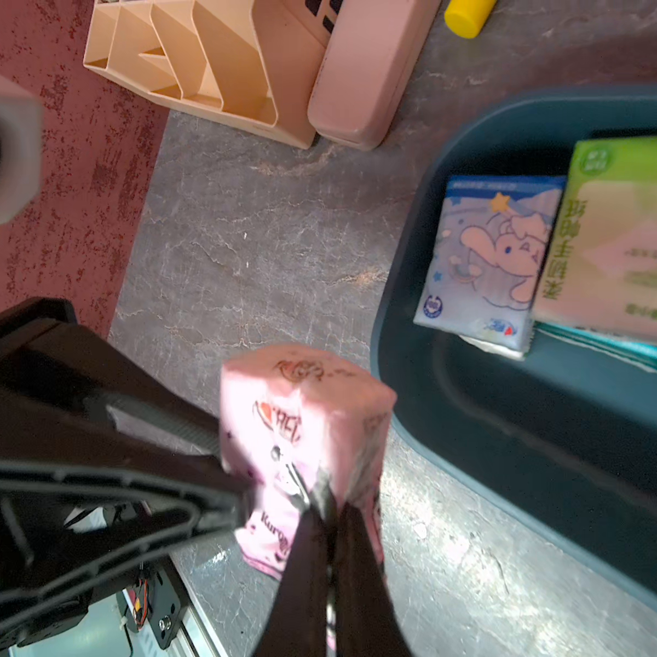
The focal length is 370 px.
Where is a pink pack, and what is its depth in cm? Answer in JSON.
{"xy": [304, 409], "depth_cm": 8.9}
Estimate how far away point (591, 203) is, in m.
0.151
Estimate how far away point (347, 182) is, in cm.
30.3
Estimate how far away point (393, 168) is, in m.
0.277
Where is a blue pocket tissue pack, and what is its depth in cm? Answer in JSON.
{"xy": [497, 211], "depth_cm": 17.1}
